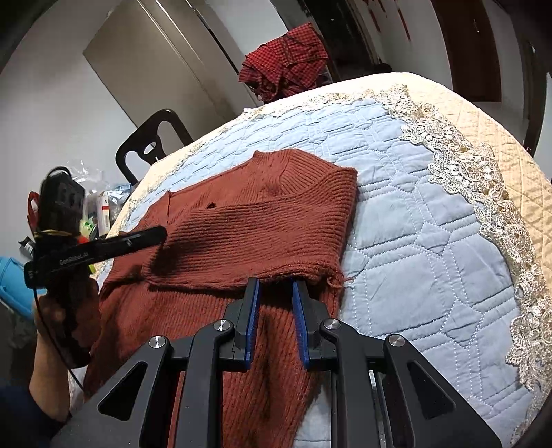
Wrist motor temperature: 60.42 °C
Operator: From where this photo was taken, how far away is the sweater at column 262, row 221? Tell me briefly.
Robot: About 17.1 cm.
Operator: Can you tell how far the dark chair at column 152, row 144 is from the camera? Answer in a sentence.
Robot: It's roughly 78.1 cm from the lens.
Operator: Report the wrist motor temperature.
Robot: The wrist motor temperature is 60.42 °C.
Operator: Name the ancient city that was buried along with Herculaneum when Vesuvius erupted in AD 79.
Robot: Pompeii
Operator: Guess how far the quilt at column 414, row 206 is from the lens. Answer in a sentence.
Robot: It's roughly 13.4 cm from the lens.
Operator: Tell me the distance between the camera and the red checked cloth at column 286, row 59. Tell me briefly.
Robot: Approximately 76.2 cm.
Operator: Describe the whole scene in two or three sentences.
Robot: A reddish-brown knitted garment lies partly folded on a pale blue quilted cover with a cream lace-trimmed border. A red checked garment lies near the far edge, and a dark chair stands beyond it. On the left, a hand is gripping a black device.
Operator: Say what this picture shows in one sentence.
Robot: The picture shows black gripper jaws reaching toward a rust-coloured knitted garment spread on a light blue quilted surface, with a hand holding a black device at the left.
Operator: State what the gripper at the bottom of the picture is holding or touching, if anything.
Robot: The black jaws are at the edge of the reddish-brown knitted garment.
